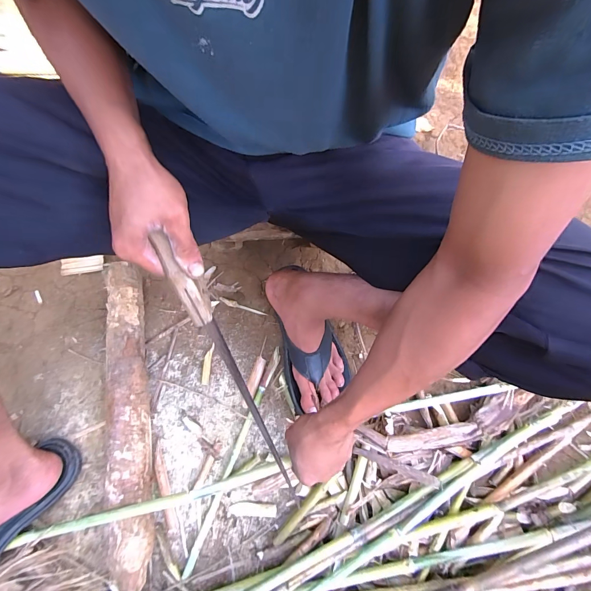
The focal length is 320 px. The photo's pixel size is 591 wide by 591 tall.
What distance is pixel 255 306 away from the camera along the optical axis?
623 mm

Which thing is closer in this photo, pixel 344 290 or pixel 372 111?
pixel 372 111

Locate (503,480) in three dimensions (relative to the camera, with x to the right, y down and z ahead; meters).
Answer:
(0.331, 0.294, 0.511)

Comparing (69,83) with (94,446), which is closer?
(69,83)

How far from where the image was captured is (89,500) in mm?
505

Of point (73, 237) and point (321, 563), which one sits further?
point (321, 563)

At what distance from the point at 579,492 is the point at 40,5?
905 millimetres

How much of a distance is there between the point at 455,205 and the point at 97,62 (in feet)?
1.038

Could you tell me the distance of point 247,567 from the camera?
47.4 cm

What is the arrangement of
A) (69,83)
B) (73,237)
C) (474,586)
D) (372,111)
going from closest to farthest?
(372,111) → (69,83) → (73,237) → (474,586)

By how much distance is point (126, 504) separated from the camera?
456mm

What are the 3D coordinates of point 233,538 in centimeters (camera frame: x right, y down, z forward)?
(-9.5, 37.1, 49.0)

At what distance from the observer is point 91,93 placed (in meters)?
0.274

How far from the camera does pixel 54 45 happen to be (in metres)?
0.277

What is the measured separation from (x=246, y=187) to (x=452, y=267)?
242 mm

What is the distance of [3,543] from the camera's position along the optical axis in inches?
17.34

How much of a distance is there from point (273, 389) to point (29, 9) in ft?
1.739

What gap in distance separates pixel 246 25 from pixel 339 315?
0.336m

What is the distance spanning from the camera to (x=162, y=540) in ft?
1.583

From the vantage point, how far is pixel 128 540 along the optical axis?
0.444 meters

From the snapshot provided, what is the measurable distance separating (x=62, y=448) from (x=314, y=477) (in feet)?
1.325

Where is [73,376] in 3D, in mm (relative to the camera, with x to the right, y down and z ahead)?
(-393, 143, 570)

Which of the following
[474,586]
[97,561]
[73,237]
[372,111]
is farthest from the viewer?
[97,561]
